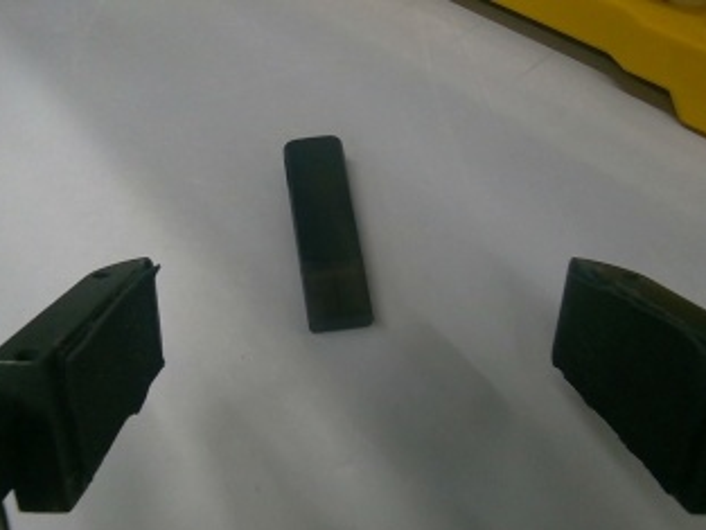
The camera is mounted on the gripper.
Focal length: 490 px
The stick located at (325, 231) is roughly 1.7 cm across.
